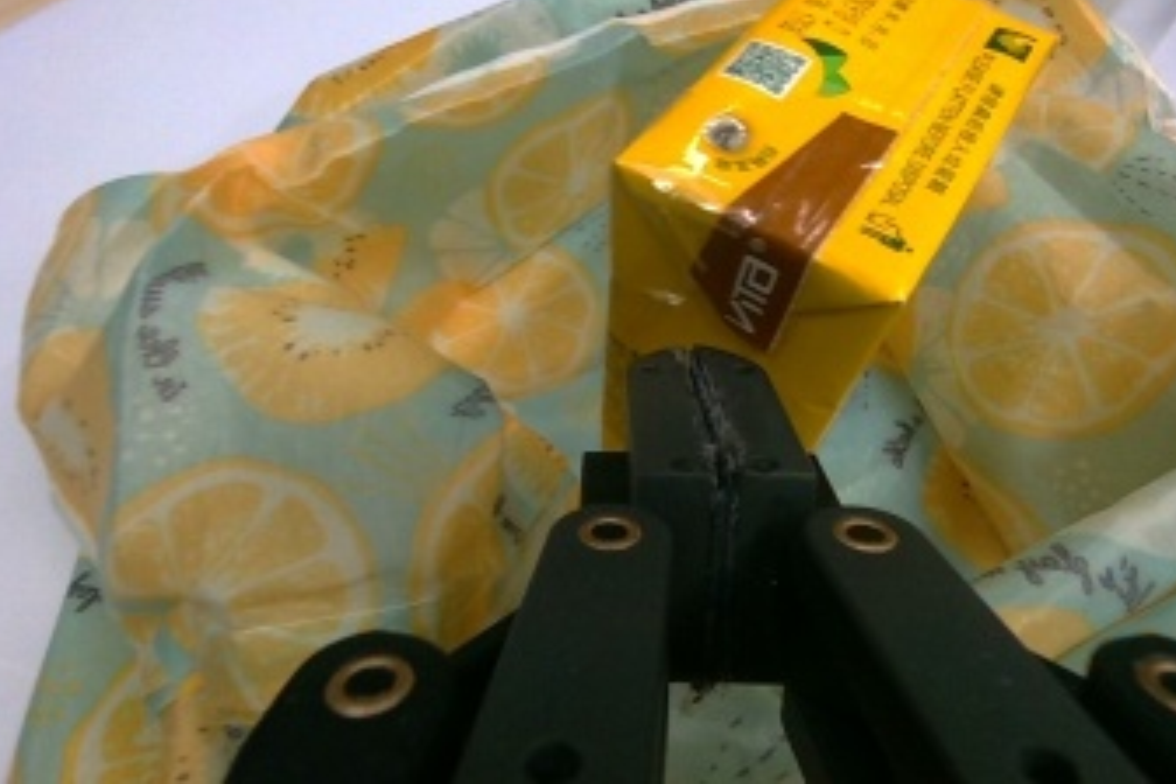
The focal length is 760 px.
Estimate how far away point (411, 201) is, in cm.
17.9
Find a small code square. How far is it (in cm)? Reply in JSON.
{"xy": [768, 64], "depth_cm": 10.4}
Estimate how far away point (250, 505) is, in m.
0.12
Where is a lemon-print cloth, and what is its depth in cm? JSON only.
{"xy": [309, 372], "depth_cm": 13.1}
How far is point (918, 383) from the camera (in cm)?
18.5
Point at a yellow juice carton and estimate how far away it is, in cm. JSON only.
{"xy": [796, 180], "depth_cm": 9.5}
